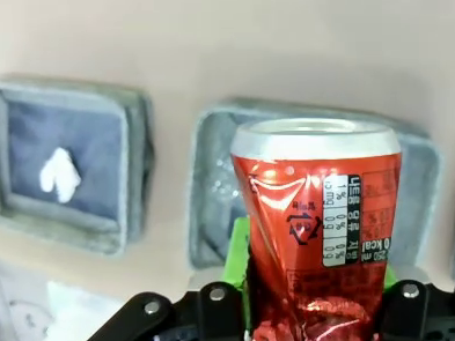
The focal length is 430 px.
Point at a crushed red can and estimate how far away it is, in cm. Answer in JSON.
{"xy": [317, 242], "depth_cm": 10.3}
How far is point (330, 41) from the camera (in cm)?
51.8
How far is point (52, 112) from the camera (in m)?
0.578
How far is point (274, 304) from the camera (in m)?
0.109
